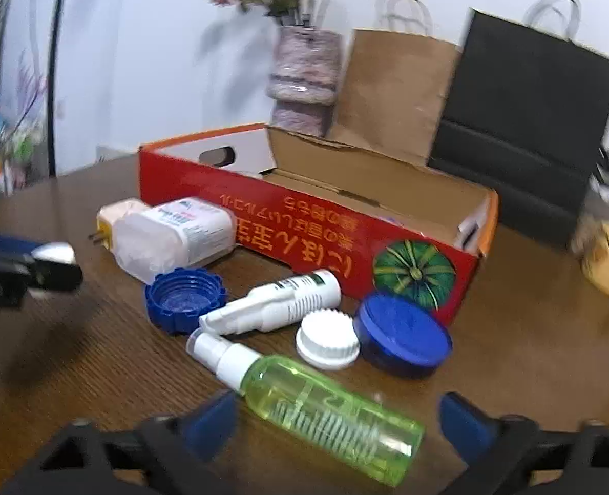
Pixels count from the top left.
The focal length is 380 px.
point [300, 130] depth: 72 cm
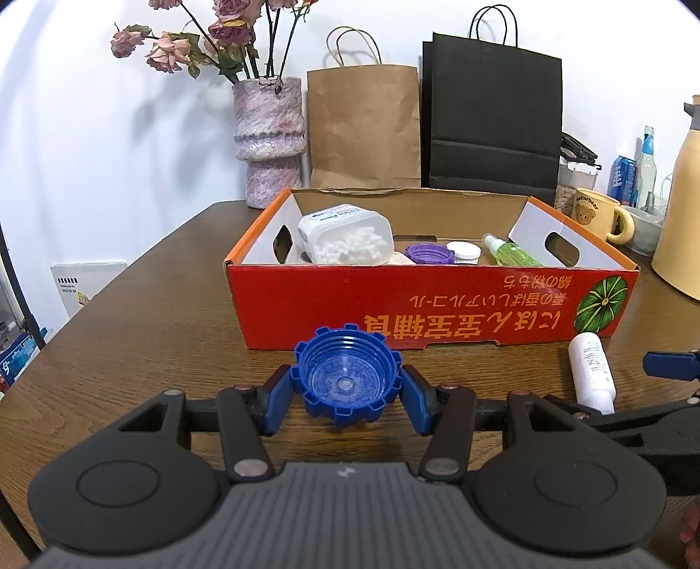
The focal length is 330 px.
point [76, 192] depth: 68 cm
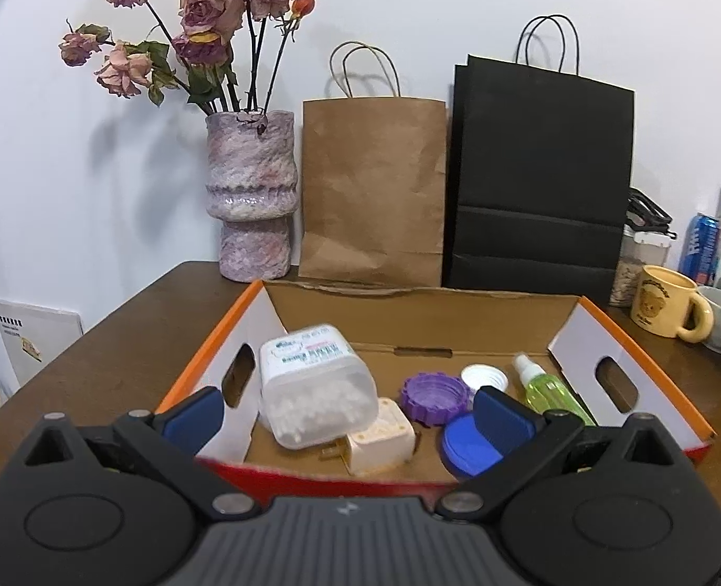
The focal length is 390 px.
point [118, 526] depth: 4 cm
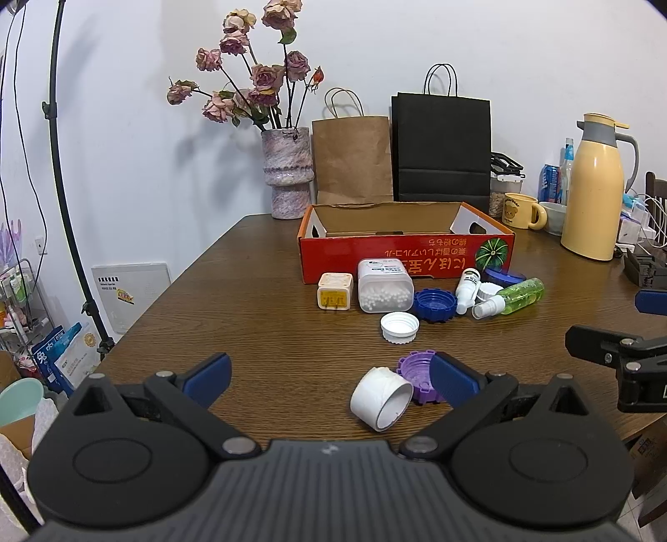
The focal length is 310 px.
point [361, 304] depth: 37 cm
